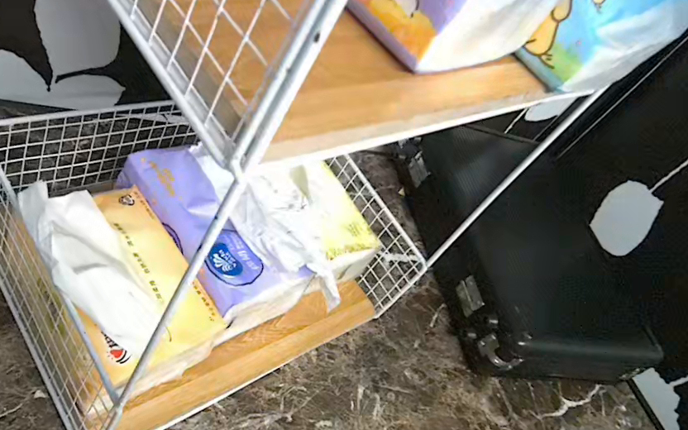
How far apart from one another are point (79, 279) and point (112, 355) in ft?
0.15

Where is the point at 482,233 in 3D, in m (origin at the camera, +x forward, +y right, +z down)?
(0.603, 0.131, 0.022)

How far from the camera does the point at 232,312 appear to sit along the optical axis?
14.36 inches

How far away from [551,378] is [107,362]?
0.47m

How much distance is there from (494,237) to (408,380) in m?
0.17

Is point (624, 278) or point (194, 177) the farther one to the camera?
point (624, 278)

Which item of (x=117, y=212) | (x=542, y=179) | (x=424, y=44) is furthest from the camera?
(x=542, y=179)

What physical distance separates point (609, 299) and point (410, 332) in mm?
232

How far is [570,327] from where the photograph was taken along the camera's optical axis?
57.5 cm

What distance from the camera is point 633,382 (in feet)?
2.47

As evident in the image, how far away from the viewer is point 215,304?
1.180 ft

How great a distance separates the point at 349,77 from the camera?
0.23 m

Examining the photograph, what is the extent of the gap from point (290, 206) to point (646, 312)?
0.57 meters

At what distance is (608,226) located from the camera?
2.771 feet

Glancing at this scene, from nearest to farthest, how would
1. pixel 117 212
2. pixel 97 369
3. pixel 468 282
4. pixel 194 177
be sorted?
pixel 97 369 → pixel 117 212 → pixel 194 177 → pixel 468 282

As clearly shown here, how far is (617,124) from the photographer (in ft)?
2.80

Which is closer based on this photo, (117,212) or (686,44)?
(117,212)

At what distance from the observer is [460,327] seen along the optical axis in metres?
0.58

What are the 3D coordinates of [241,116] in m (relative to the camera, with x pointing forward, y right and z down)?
(0.168, -0.031, -0.027)

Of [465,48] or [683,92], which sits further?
[683,92]

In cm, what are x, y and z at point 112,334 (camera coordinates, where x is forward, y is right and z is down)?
(29.0, -13.1, 6.2)

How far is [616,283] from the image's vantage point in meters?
0.68

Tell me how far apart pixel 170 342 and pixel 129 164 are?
14.0 cm
